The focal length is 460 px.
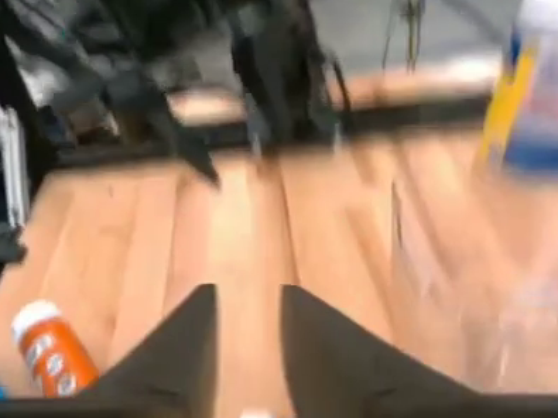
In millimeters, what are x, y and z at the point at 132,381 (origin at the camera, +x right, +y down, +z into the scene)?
(-20, 23, 58)

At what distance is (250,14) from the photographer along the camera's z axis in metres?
0.311

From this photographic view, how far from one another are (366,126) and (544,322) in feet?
1.079

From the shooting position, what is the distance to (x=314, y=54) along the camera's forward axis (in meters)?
0.573

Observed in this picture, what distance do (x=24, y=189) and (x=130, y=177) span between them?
14.1 cm

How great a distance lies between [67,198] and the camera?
58.7 cm

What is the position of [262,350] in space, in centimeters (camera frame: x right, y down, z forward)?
(-1.6, 12.7, 40.5)

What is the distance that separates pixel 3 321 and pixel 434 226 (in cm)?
46.7

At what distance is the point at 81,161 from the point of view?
632mm

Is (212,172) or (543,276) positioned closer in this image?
(212,172)

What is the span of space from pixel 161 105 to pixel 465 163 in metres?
0.440

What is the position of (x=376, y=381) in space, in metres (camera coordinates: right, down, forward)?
(0.013, 0.024, 0.064)

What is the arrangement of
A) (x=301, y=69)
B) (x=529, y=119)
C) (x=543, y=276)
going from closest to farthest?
1. (x=543, y=276)
2. (x=529, y=119)
3. (x=301, y=69)

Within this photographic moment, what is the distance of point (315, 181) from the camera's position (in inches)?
23.05

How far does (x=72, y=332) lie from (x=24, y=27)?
366 mm

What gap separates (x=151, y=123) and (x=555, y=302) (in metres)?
0.383

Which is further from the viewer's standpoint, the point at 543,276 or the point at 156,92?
the point at 543,276

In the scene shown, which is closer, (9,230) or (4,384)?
(4,384)

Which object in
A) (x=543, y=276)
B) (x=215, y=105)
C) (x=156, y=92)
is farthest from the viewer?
(x=215, y=105)

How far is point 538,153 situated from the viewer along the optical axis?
524 mm

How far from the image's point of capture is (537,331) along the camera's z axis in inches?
16.43

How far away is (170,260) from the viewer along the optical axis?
0.493 meters

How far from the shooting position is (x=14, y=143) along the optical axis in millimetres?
559
